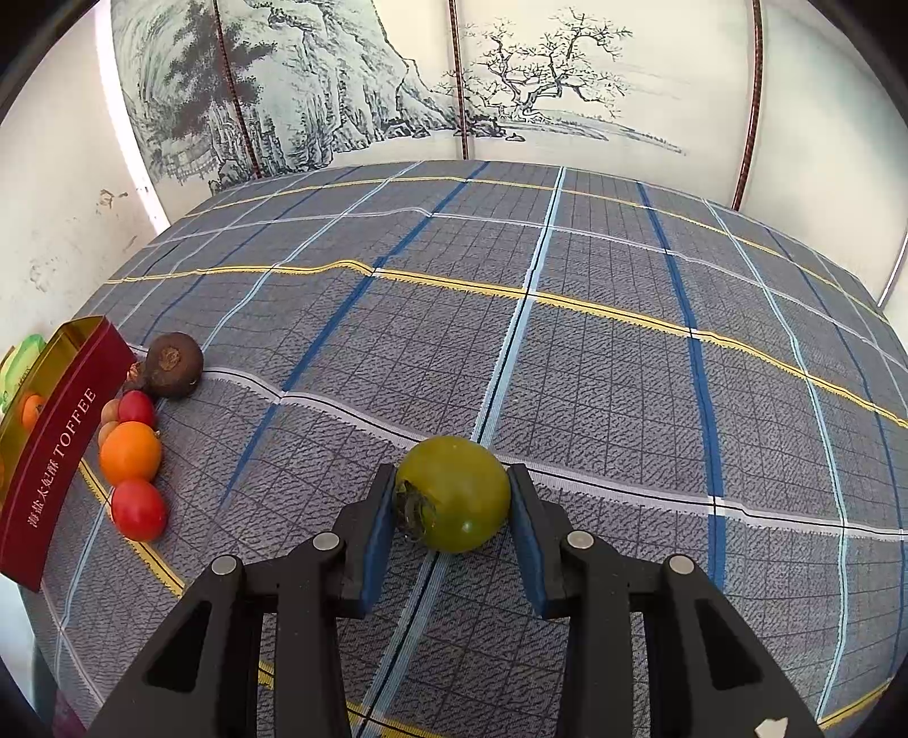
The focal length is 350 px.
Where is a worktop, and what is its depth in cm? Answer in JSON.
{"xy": [568, 352], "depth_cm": 16.9}
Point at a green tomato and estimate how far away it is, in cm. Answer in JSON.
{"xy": [454, 493], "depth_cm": 9.4}
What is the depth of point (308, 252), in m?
0.27
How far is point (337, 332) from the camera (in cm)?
19.1
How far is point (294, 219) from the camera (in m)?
0.33
